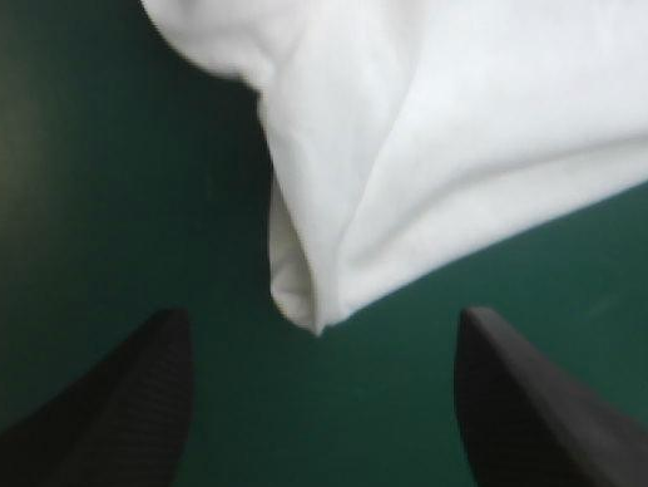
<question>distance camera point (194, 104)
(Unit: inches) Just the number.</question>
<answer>6.7</answer>
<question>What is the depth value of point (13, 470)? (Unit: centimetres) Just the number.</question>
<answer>7.0</answer>
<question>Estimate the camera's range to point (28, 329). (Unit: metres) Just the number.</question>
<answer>0.190</answer>
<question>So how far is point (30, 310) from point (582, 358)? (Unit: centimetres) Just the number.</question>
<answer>18.0</answer>
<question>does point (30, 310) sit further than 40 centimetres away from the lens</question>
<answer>no</answer>
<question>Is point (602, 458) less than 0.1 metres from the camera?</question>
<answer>yes</answer>
